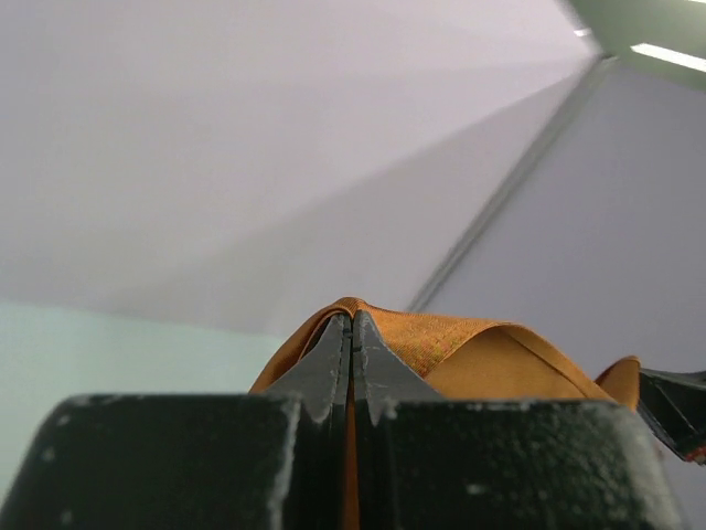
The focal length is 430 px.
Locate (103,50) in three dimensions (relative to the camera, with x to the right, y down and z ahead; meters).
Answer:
(-0.325, -0.276, 0.555)

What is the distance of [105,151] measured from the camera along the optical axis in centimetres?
62.9

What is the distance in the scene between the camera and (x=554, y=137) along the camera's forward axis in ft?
3.30

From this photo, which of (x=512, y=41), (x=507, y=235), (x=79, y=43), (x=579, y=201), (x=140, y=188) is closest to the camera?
(x=79, y=43)

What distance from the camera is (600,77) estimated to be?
3.131 feet

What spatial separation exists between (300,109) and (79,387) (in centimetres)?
56.4

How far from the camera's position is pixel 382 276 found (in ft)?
3.56

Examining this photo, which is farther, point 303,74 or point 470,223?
point 470,223

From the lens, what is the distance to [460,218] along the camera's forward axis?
42.30 inches

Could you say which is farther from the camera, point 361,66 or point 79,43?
point 361,66

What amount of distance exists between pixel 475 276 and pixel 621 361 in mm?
676

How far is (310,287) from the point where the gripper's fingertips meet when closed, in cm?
85.4

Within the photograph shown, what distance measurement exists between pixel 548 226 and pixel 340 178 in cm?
49.7

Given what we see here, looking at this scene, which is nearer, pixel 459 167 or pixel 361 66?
pixel 361 66

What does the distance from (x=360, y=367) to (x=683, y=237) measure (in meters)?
0.94

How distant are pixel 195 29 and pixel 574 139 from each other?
82.0cm

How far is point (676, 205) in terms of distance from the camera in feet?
2.68

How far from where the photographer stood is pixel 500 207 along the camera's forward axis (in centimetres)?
107.5

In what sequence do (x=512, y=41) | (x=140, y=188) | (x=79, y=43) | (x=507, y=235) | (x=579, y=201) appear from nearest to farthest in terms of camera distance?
(x=79, y=43), (x=140, y=188), (x=512, y=41), (x=579, y=201), (x=507, y=235)

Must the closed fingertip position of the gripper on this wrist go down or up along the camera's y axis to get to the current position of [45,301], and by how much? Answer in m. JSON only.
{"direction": "down", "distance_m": 0.048}

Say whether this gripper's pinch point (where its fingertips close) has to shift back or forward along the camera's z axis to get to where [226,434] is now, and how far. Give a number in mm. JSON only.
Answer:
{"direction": "back", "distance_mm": 117}

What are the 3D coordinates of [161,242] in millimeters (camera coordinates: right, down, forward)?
(-341, -38, 759)

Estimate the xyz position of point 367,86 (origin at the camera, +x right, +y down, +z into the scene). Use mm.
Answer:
(24, -307, 744)

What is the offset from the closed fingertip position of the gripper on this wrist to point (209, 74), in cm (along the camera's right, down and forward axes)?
(-21.0, -29.3, 47.6)

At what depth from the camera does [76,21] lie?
527mm

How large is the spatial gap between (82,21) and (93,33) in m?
0.01

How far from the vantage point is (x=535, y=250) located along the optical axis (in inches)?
38.85
